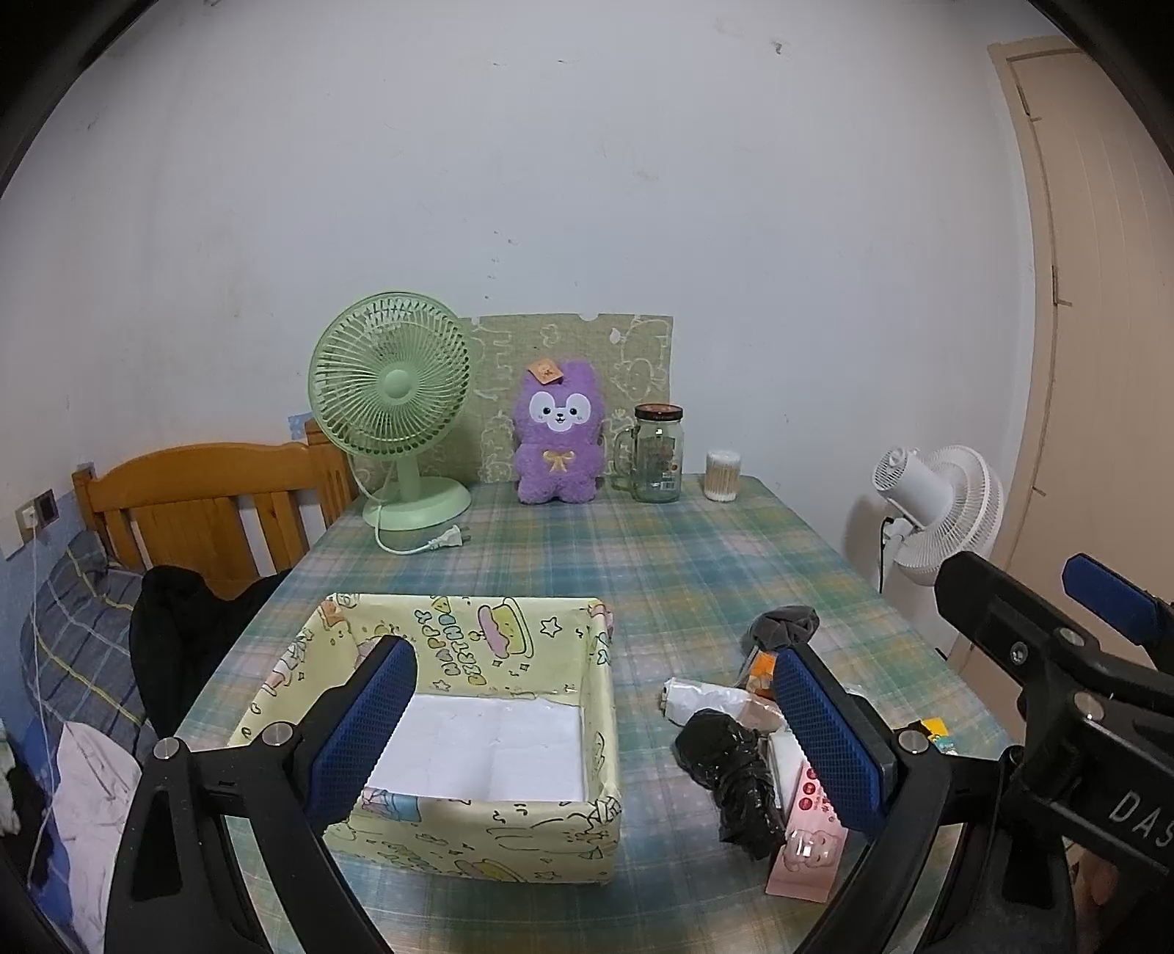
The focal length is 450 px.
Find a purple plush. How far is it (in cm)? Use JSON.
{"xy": [556, 419], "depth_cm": 64.9}
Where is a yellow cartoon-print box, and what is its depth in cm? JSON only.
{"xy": [499, 647], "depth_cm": 29.6}
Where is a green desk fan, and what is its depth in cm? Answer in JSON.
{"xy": [389, 365], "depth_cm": 47.8}
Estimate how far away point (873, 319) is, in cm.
70.5
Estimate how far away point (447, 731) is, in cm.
28.2
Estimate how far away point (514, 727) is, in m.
0.29
